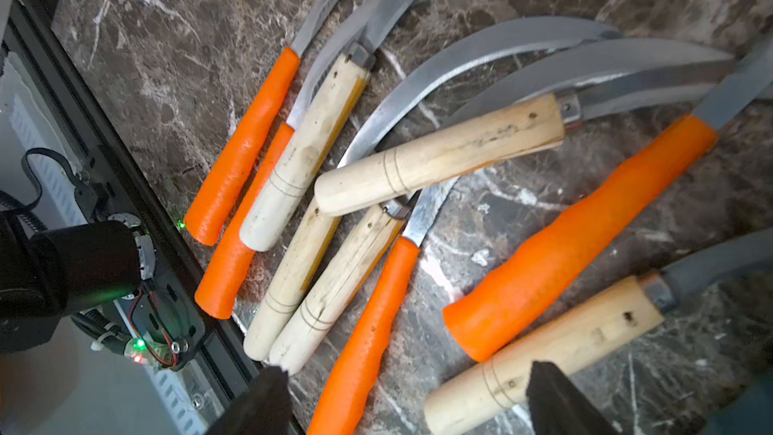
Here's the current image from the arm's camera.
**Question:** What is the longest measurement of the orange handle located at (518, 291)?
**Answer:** 144 mm

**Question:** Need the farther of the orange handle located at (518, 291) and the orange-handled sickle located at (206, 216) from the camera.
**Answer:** the orange-handled sickle

